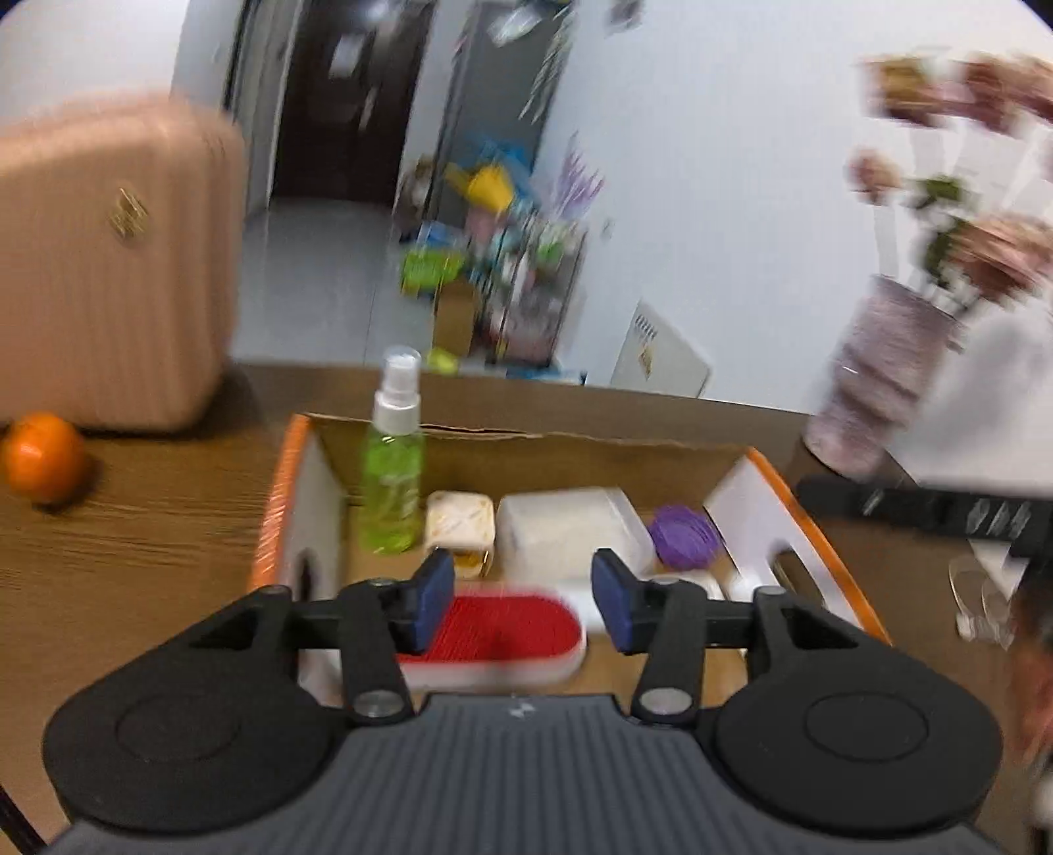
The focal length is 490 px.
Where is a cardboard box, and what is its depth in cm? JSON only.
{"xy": [455, 301], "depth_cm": 197.6}
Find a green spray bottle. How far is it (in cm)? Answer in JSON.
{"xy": [393, 461], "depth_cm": 25.2}
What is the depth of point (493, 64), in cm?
211.2
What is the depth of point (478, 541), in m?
0.273
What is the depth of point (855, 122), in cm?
64.2
